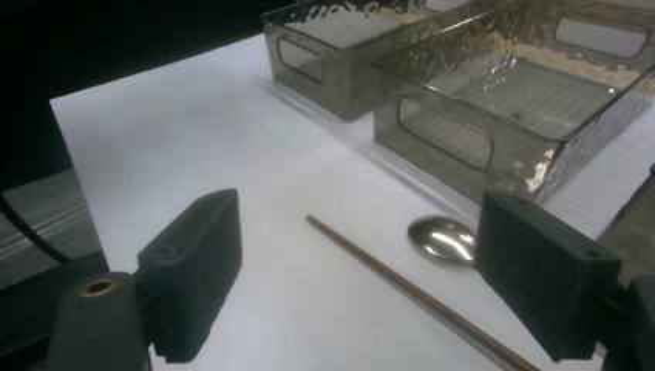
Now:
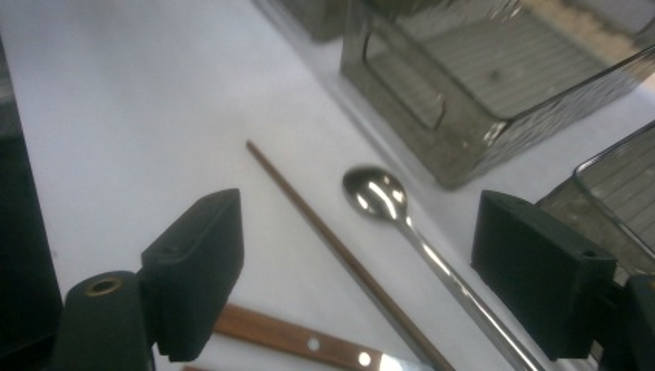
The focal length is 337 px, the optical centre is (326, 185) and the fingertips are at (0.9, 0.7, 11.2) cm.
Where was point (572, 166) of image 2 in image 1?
[629, 179]
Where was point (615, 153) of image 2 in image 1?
out of view
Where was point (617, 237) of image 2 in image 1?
out of view
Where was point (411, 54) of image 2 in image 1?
[447, 107]
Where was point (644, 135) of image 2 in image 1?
out of view
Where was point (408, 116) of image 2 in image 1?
[455, 163]
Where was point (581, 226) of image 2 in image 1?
out of view
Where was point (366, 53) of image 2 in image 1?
[400, 117]
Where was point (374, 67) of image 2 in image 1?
[408, 128]
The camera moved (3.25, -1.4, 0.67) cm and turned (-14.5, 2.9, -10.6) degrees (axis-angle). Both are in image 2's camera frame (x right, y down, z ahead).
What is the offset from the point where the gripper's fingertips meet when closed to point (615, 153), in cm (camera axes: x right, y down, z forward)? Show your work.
In image 1: out of view, so can't triangulate
Estimated depth ≈ 17.1 cm
Right of the camera = (x − centre x) × depth / focal length = (615 − 326) × 17.1 / 337 = 14.7 cm
Down from the camera = (y − centre y) × depth / focal length = (153 − 185) × 17.1 / 337 = -1.6 cm
Offset = (right, down, depth) − fingertips = (14.7, -1.6, 17.1) − (0.9, 0.7, 11.2) = (13.8, -2.3, 5.9) cm
Between the fingers? no
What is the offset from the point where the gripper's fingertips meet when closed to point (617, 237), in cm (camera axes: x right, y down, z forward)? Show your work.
In image 1: out of view, so can't triangulate
Estimated depth ≈ 14.8 cm
Right of the camera = (x − centre x) × depth / focal length = (617 − 326) × 14.8 / 337 = 12.8 cm
Down from the camera = (y − centre y) × depth / focal length = (237 − 185) × 14.8 / 337 = 2.3 cm
Offset = (right, down, depth) − fingertips = (12.8, 2.3, 14.8) − (0.9, 0.7, 11.2) = (11.9, 1.6, 3.6) cm
Between the fingers? no
